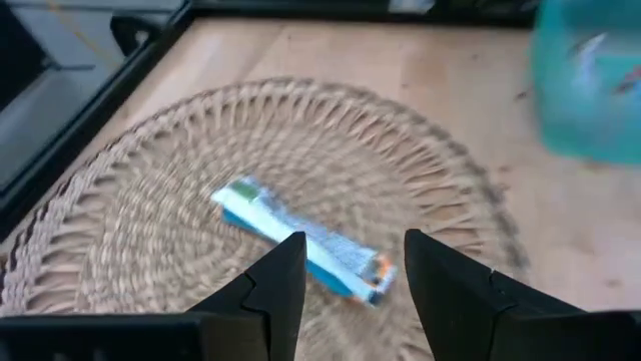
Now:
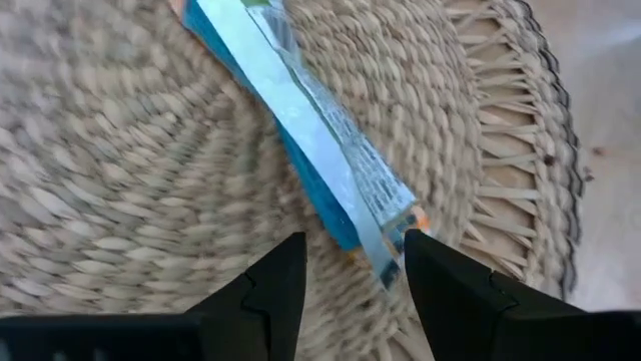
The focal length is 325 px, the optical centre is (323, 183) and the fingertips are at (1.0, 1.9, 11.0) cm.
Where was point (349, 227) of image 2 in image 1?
[339, 282]
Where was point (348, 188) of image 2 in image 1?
[329, 262]
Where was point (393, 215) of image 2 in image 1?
[364, 265]
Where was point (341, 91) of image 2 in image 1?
[318, 214]
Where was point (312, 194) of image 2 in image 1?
[316, 274]
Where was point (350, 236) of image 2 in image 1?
[344, 288]
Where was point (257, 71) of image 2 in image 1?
[265, 226]
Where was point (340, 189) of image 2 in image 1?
[325, 264]
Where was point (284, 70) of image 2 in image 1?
[278, 220]
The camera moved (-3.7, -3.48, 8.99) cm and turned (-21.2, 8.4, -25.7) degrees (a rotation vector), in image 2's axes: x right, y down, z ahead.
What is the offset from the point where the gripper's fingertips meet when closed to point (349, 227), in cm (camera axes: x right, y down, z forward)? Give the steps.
Same point in image 1: (339, 282)
Lens distortion: small
Corrected for the turn = (339, 282) rotated by (21.2, -8.4, 25.7) degrees = (276, 150)
Disparity in y = 150 - 227 = -77 px
Pixels from centre = 150 - 183 = -33 px
Depth = (focal length * move down - pixels from centre * move ahead) / disparity = (325 * (-3.48) - (-33) * 8.99) / (-77) = (-1131 - (-296.67)) / (-77) = -834.33 / (-77) = 10.8 cm
Right of the camera = (x - centre x) * depth / focal length = (349 - 323) * 10.8 / 325 = 0.9 cm
Down from the camera = (y - centre y) * depth / focal length = (227 - 183) * 10.8 / 325 = 1.5 cm
From the fingertips = (right, down, depth) - fingertips = (0.9, 1.5, 10.8) - (1.0, 1.9, 11.0) = (-0.1, -0.4, -0.2) cm
Would the fingertips close on that exact spot? yes
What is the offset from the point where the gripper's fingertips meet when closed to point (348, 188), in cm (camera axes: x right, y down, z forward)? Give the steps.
Same point in image 1: (329, 262)
Lens distortion: small
Corrected for the turn = (329, 262) rotated by (21.2, -8.4, 25.7) degrees = (274, 128)
Disparity in x = 274 - 348 = -74 px
Pixels from centre = 274 - 323 = -49 px
Depth = (focal length * move right - pixels from centre * move ahead) / disparity = (325 * (-3.7) - (-49) * 8.99) / (-74) = (-1202.5 - (-440.51)) / (-74) = -761.99 / (-74) = 10.3 cm
Right of the camera = (x - centre x) * depth / focal length = (348 - 323) * 10.3 / 325 = 0.8 cm
Down from the camera = (y - centre y) * depth / focal length = (188 - 183) * 10.3 / 325 = 0.2 cm
From the fingertips = (right, down, depth) - fingertips = (0.8, 0.2, 10.3) - (1.0, 1.9, 11.0) = (-0.2, -1.7, -0.7) cm
Would the fingertips close on that exact spot? no
